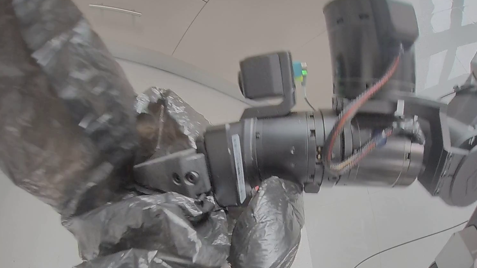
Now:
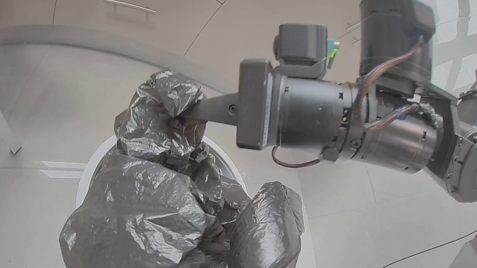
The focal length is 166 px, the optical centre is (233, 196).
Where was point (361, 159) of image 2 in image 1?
moved
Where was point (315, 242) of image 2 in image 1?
[309, 231]
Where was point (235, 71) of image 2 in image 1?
[225, 66]
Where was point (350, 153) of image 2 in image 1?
moved
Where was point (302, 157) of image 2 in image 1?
hidden
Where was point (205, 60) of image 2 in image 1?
[194, 58]
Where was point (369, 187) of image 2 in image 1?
hidden
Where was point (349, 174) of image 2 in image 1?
hidden
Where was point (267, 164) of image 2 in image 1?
hidden
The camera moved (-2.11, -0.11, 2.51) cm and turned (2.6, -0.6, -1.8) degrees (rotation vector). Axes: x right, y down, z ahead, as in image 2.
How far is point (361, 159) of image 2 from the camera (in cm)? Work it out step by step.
Match in image 1: it moved, so can't triangulate
Depth ≈ 10.2 cm
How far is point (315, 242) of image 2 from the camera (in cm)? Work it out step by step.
Match in image 1: (309, 231)
Lens distortion: too large to triangulate
Depth ≈ 88.6 cm
